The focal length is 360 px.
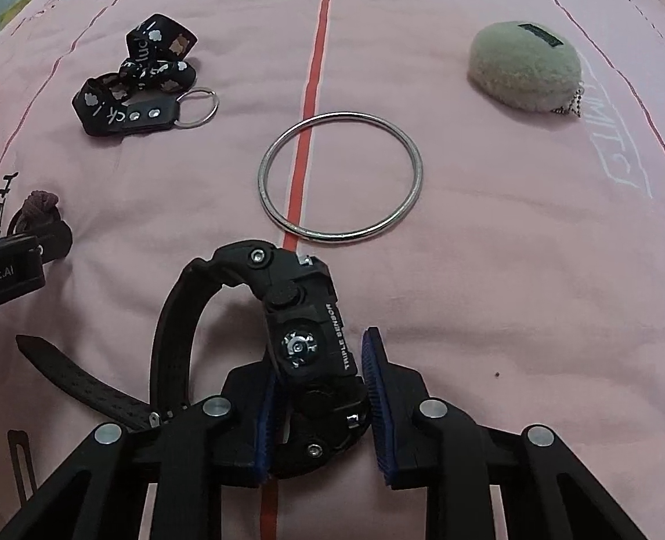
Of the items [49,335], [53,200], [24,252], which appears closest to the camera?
[24,252]

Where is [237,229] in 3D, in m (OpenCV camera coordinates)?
(-0.039, -0.017, 0.144)

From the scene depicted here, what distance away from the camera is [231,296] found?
0.426 ft

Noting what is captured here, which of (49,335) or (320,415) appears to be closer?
(320,415)

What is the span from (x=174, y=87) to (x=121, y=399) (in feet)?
0.57

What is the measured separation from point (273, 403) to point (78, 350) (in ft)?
0.34

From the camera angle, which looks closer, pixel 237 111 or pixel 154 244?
pixel 154 244

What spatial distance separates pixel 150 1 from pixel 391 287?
0.37 m

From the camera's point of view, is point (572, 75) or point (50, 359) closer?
point (50, 359)

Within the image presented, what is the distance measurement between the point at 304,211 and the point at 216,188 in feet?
0.14

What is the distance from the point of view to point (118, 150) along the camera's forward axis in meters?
0.17

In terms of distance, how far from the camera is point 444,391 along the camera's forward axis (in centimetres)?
11.4

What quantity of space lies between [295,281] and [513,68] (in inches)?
6.25

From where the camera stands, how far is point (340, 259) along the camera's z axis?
13.7cm

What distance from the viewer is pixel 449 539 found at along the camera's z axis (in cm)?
4.1

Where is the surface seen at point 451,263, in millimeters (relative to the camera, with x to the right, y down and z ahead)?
(46, -2, 133)

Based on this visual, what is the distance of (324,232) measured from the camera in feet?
0.47

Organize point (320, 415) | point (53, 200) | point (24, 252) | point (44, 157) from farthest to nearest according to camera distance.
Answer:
point (44, 157), point (53, 200), point (24, 252), point (320, 415)

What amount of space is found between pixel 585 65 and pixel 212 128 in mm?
279

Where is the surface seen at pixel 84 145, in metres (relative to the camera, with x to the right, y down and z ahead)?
(-0.153, -0.076, 0.172)

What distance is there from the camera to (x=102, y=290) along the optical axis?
5.26 inches

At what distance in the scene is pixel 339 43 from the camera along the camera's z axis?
0.20 meters

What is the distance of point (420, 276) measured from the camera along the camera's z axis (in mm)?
132
